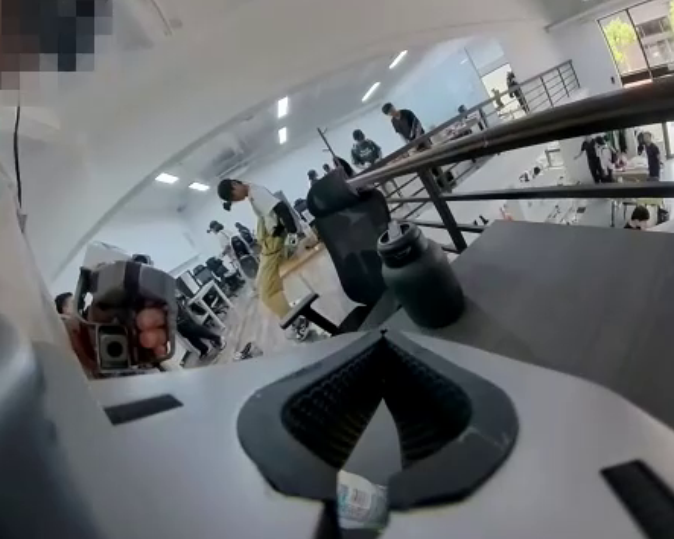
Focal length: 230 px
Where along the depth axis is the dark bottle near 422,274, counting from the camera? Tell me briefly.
The dark bottle near 422,274 sits about 39.6 cm away.
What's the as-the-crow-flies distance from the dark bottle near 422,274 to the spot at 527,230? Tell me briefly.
Just about 35.0 cm.
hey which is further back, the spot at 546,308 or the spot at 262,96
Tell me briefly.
I'd go with the spot at 262,96.
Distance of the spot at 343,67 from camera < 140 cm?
no
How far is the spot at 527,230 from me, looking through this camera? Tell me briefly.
I'd say 45.8 cm.
